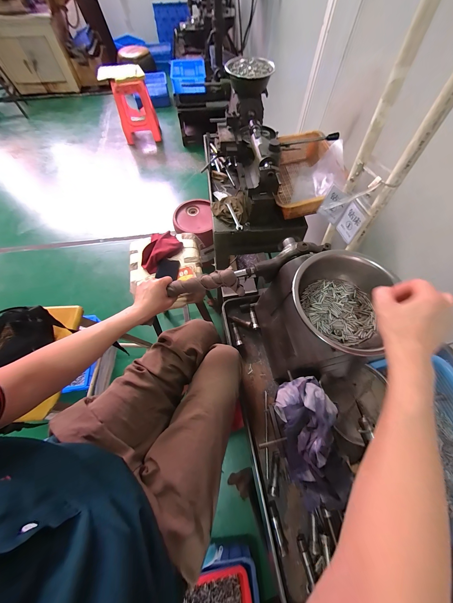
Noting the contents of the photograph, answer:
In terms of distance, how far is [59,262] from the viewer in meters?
1.703

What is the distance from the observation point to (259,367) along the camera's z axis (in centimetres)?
62.3

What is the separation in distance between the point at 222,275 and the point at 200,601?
1210 mm

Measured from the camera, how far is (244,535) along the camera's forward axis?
905mm

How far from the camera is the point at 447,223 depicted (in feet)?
1.798

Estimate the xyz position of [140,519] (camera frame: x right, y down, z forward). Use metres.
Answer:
(-0.119, 0.304, 0.297)

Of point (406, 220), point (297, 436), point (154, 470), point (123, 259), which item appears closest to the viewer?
point (297, 436)

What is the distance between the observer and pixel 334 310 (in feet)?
1.261

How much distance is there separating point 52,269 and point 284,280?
76.29 inches

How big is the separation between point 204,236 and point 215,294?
15.25 inches

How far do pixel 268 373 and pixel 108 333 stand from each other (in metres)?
0.428

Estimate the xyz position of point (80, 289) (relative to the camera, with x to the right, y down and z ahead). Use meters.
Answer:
(-1.094, -0.092, 1.606)

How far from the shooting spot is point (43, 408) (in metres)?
0.536

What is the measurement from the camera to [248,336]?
671 millimetres

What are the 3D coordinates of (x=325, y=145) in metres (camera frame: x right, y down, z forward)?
(0.429, -0.679, 0.930)

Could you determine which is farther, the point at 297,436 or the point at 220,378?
the point at 220,378

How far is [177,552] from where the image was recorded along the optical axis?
1.065 feet

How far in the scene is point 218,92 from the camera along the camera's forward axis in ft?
6.602

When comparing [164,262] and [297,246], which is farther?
[164,262]

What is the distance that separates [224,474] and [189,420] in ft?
2.951

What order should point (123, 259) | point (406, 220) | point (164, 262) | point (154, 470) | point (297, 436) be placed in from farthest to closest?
1. point (123, 259)
2. point (164, 262)
3. point (406, 220)
4. point (154, 470)
5. point (297, 436)

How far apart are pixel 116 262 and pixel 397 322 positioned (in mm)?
1818

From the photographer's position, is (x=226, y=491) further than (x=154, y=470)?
Yes
